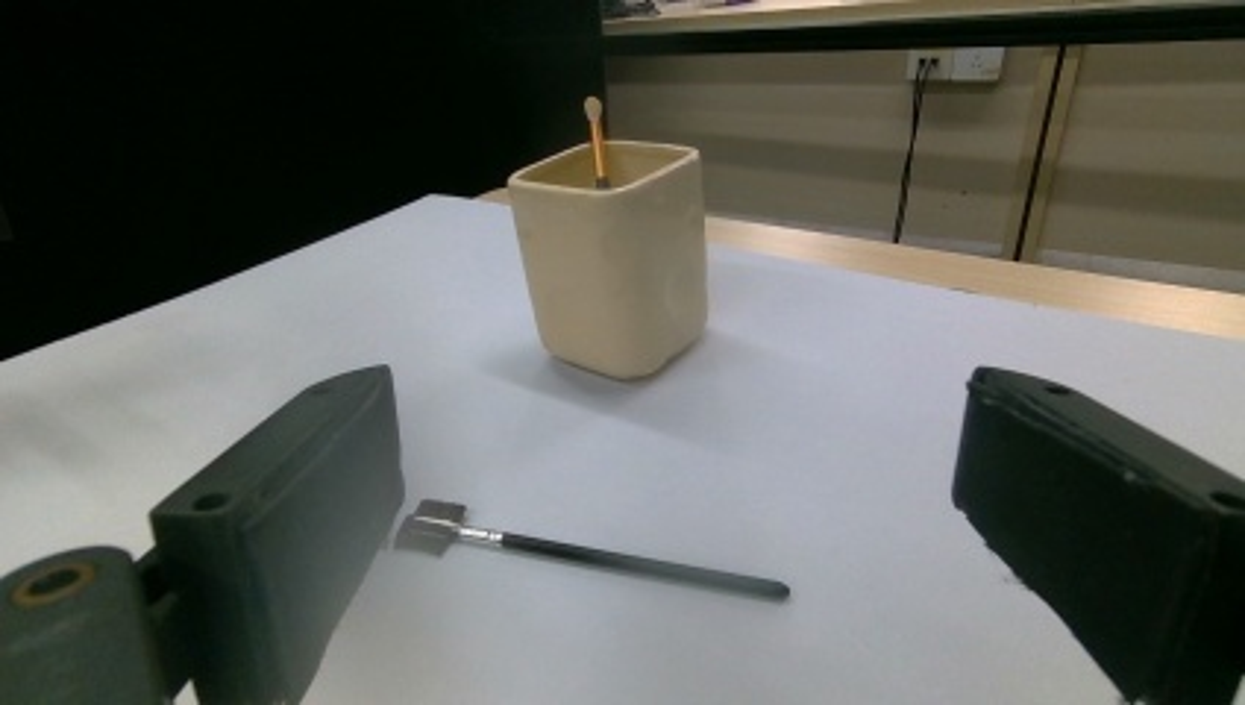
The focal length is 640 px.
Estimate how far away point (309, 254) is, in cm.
60.1
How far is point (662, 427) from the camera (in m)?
0.320
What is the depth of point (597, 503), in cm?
28.1
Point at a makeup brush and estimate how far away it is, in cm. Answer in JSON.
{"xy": [594, 113], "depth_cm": 36.8}
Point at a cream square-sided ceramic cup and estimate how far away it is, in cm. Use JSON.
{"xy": [612, 242], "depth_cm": 30.4}
